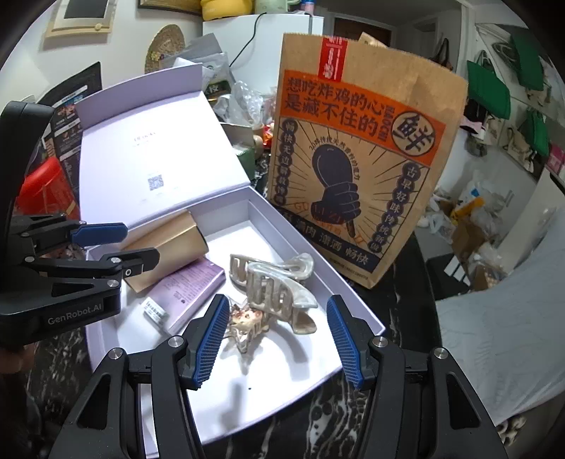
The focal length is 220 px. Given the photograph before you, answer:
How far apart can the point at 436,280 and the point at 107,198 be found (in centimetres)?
137.8

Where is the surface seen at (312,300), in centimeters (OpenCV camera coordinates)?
(2.2, 3.9, 13.7)

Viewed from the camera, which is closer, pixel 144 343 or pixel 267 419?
pixel 267 419

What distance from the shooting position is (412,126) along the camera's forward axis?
116 millimetres

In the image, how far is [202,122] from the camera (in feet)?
0.89

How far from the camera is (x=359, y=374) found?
6.3 cm

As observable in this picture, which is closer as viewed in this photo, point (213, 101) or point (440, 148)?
point (440, 148)

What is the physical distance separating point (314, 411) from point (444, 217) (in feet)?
6.25

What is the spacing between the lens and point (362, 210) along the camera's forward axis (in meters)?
0.18

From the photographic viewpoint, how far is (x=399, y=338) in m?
0.19

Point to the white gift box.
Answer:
(356,310)

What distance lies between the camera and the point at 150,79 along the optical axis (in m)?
0.23

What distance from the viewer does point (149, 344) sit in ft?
0.56

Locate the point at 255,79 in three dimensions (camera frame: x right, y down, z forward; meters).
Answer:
(-0.096, -0.666, 0.716)

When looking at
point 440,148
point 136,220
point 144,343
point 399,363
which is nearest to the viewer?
point 399,363

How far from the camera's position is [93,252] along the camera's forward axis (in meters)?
0.18

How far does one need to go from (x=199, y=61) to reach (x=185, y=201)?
0.41 m

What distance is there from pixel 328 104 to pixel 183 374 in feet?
0.64

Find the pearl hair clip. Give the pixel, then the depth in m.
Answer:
[275, 282], 0.165 m
